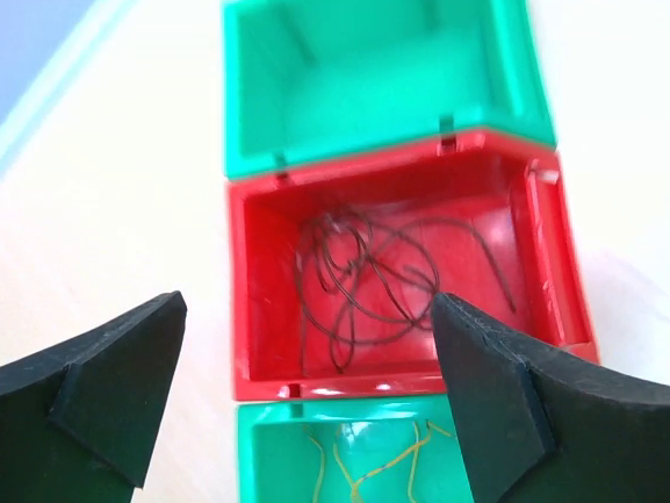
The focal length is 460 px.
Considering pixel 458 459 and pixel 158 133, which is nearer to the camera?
pixel 458 459

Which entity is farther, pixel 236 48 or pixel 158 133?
pixel 158 133

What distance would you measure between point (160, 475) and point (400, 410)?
0.708ft

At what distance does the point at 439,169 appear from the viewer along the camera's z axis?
0.785 ft

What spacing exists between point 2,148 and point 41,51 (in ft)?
0.344

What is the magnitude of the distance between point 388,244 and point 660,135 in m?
0.170

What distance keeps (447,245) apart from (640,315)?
0.365 ft

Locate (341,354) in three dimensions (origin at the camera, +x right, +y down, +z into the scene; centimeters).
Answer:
(0.4, 6.7, 29.7)

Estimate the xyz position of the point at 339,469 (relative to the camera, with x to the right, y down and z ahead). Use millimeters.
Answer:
(3, 137, 284)

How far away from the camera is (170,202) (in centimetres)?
36.5

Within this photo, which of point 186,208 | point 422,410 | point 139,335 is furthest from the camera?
point 186,208

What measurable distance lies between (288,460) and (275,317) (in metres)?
0.081

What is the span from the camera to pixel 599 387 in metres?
0.073

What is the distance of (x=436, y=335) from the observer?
0.504 ft

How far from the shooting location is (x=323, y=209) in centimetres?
29.1

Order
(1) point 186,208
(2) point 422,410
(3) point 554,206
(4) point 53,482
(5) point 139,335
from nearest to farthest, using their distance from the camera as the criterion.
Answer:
(4) point 53,482, (5) point 139,335, (2) point 422,410, (3) point 554,206, (1) point 186,208

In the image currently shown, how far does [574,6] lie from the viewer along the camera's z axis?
29.4 cm

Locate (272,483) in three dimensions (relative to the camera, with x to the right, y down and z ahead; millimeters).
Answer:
(-33, 122, 237)

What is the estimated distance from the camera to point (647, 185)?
10.34 inches

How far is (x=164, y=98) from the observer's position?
388mm

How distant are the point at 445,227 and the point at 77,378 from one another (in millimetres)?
241

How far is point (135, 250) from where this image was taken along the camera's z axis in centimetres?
36.8

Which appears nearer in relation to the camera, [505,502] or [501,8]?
[505,502]
